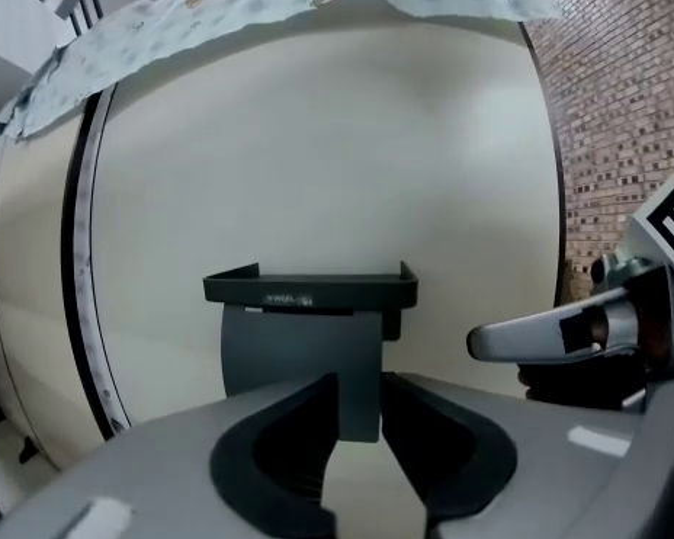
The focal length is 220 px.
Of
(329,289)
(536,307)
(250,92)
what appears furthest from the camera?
(250,92)

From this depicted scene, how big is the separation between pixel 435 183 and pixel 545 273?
185mm

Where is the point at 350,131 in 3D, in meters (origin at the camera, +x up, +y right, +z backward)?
(0.167, 0.015, -0.238)

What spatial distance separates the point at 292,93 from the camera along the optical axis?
0.25 m

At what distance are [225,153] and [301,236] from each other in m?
0.17

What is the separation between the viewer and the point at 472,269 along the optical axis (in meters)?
0.23

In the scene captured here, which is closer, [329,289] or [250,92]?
[329,289]

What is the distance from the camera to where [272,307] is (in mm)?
164

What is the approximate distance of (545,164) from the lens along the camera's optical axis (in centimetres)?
19.6

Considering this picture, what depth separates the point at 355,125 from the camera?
0.776ft

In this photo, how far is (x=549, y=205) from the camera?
0.658 ft

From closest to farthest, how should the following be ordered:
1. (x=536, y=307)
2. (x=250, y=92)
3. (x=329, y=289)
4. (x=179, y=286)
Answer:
(x=329, y=289), (x=536, y=307), (x=250, y=92), (x=179, y=286)

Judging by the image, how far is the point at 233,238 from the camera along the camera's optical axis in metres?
0.28

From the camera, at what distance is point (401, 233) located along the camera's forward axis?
0.24 metres

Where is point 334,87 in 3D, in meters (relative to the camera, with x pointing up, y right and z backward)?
(0.235, -0.007, -0.236)

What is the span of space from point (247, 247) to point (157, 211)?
193 mm

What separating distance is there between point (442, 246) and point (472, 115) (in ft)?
0.57

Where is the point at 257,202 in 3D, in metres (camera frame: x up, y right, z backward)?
(0.084, -0.101, -0.265)

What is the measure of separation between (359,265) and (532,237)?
0.720 ft

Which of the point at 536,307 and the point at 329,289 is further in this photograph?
the point at 536,307

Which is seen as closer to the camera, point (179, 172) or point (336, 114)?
point (336, 114)

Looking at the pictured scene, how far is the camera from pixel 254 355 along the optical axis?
157 mm

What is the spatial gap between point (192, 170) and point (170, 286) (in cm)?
18.1
